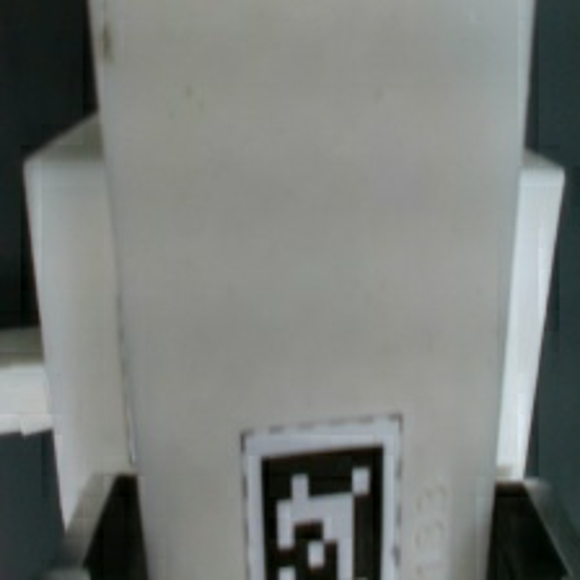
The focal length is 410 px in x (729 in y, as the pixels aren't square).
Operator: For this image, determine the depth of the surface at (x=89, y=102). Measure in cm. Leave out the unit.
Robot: 21.0
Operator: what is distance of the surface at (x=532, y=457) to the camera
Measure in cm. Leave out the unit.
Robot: 26.9
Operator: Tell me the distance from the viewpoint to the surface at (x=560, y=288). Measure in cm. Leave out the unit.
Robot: 24.9
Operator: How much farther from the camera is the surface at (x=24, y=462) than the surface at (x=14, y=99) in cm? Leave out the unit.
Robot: 3.1
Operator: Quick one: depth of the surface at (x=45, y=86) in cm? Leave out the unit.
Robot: 20.5
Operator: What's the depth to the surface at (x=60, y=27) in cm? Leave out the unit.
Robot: 20.1
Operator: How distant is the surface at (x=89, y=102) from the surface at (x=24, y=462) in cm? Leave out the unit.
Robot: 12.4
